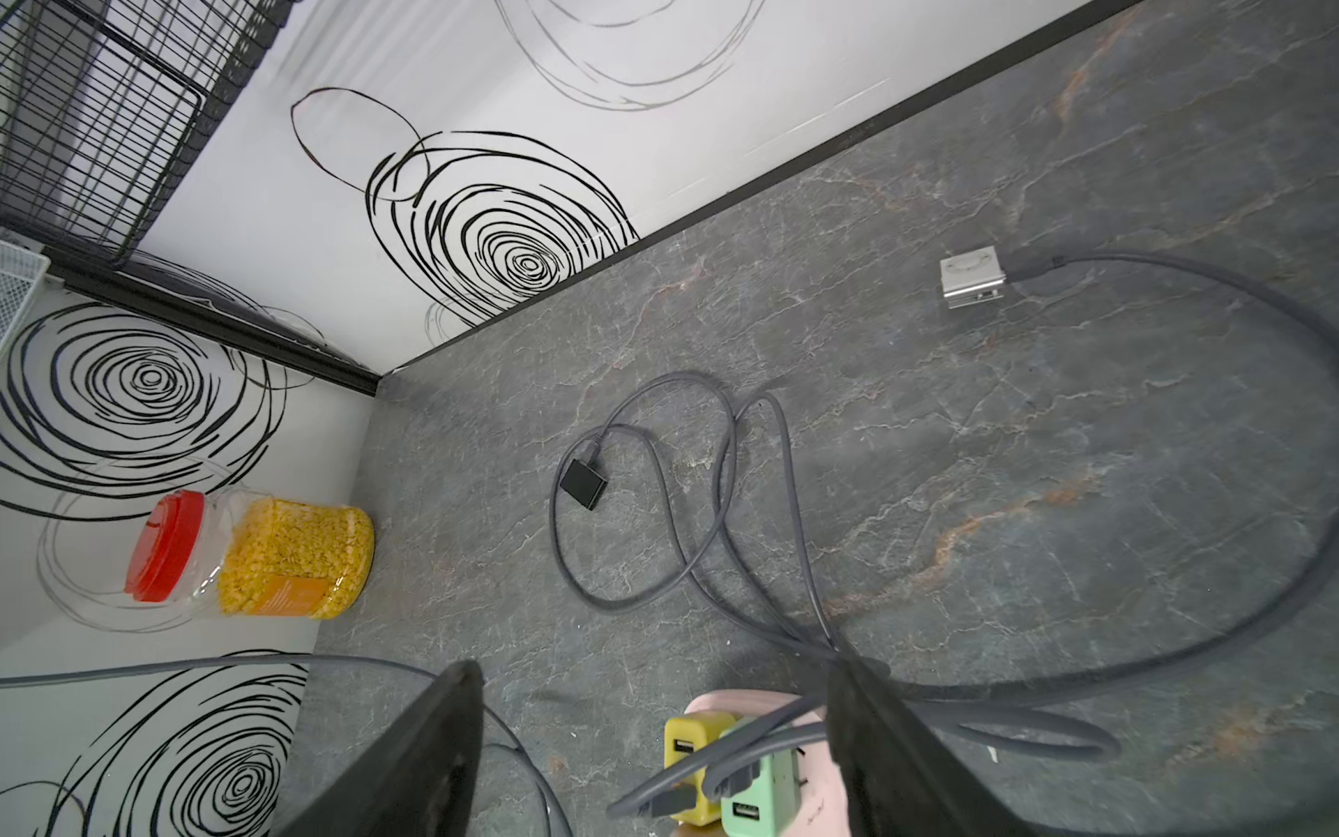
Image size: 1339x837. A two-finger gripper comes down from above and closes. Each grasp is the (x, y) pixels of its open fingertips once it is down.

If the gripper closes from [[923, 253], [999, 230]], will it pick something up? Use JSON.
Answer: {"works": false, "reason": "misses"}

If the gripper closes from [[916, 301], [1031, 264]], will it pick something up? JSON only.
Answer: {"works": false, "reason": "blocked"}

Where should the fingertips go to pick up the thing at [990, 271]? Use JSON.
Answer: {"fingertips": [[963, 230], [981, 343]]}

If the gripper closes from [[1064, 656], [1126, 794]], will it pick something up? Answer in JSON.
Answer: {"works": false, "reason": "slips"}

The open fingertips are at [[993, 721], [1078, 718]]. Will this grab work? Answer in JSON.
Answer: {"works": false, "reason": "too_narrow"}

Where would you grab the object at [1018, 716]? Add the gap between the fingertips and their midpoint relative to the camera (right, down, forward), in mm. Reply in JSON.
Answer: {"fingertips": [[1004, 677], [1024, 757]], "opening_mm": 31, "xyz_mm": [170, 133, 222]}

